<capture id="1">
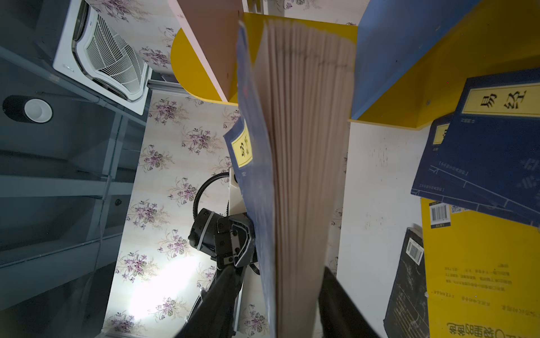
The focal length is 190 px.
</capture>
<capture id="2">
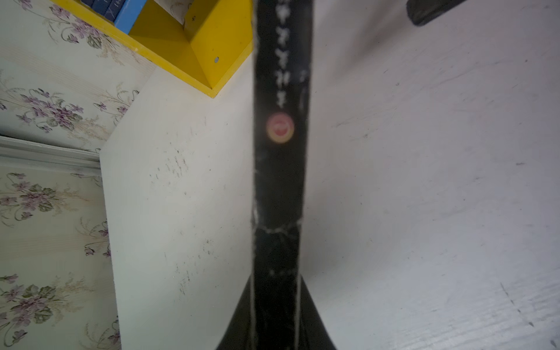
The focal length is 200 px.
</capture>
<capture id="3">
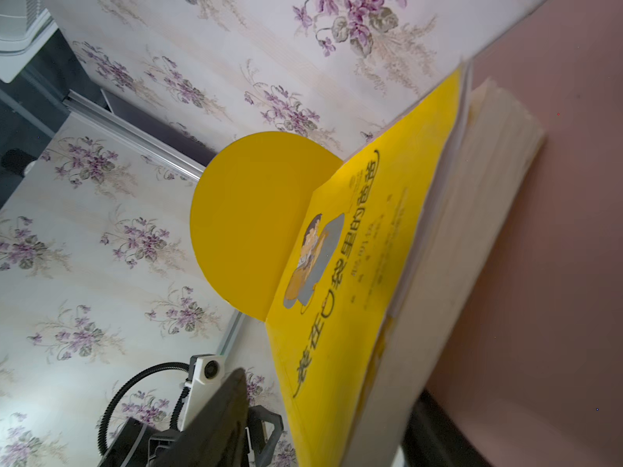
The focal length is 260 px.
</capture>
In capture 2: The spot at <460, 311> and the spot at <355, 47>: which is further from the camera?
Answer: The farther one is the spot at <355, 47>.
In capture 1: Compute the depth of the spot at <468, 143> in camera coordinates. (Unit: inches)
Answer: The depth is 10 in.
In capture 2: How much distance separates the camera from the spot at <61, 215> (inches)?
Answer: It's about 18 in away.
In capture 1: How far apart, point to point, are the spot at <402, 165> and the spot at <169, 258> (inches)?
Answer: About 37 in apart.
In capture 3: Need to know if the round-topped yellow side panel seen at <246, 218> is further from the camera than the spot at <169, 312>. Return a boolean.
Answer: False
